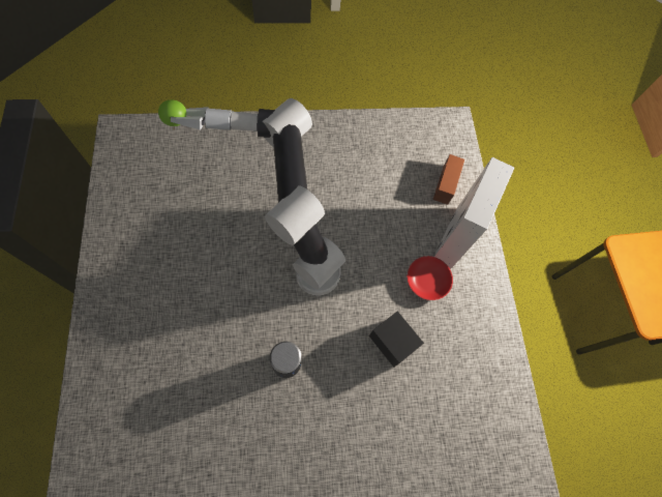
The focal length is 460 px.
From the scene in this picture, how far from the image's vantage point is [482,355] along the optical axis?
3.983 feet

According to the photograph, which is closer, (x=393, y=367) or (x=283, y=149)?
(x=283, y=149)

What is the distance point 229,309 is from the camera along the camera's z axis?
1.218 metres

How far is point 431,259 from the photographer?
1.285m

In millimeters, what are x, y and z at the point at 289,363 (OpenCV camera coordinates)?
(-97, 268, 1067)

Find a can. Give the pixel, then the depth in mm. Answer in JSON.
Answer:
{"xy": [286, 359], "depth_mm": 1071}

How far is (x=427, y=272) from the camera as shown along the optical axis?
1.288m

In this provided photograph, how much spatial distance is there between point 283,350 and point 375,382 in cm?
26.4

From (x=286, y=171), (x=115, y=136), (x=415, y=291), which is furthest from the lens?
(x=115, y=136)

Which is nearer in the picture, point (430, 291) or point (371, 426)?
point (371, 426)

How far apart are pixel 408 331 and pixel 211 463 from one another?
0.563 metres

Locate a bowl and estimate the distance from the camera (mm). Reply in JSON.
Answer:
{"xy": [429, 278], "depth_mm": 1283}

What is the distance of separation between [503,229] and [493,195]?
1443 millimetres

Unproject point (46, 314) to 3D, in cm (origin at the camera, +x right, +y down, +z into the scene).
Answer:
(-131.2, 30.2, 211.3)

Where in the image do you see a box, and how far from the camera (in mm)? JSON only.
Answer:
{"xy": [474, 212], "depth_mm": 1063}

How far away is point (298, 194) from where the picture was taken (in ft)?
3.371

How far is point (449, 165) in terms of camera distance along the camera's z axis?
1358 millimetres

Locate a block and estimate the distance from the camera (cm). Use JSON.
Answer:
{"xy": [449, 179], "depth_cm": 133.9}

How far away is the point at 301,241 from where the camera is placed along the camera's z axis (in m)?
1.069

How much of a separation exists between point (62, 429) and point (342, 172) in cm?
99.1

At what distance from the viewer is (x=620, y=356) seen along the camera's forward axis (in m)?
2.208
